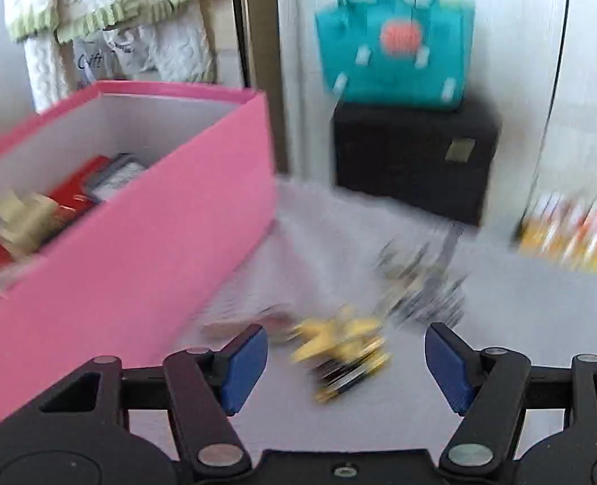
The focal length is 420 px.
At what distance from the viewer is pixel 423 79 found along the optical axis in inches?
30.87

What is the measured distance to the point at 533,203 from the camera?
40.85 inches

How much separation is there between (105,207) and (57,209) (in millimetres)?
165

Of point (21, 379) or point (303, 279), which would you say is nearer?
point (21, 379)

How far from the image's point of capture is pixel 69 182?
36.2 centimetres

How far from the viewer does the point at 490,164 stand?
2.652 ft

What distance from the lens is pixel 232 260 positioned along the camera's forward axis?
30.1 centimetres

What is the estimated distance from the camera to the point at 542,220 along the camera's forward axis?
1.011 m

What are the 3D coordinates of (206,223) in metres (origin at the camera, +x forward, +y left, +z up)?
(0.261, 0.058, 0.012)

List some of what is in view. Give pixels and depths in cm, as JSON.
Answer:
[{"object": "yellow-and-black toy", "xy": [344, 356], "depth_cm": 23.1}, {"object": "pink box", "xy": [122, 254], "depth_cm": 20.4}]

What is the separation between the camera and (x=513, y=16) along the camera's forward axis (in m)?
0.759

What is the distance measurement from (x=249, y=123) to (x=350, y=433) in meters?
0.199

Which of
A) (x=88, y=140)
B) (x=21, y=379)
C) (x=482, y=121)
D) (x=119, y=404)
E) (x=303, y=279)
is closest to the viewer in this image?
(x=119, y=404)

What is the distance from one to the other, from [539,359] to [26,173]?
16.83 inches

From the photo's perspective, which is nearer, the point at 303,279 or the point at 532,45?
the point at 303,279

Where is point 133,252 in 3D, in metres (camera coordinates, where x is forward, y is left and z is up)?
(0.211, 0.087, -0.005)

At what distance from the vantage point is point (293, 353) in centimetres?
24.8

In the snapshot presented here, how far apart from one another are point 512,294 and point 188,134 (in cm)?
28.1
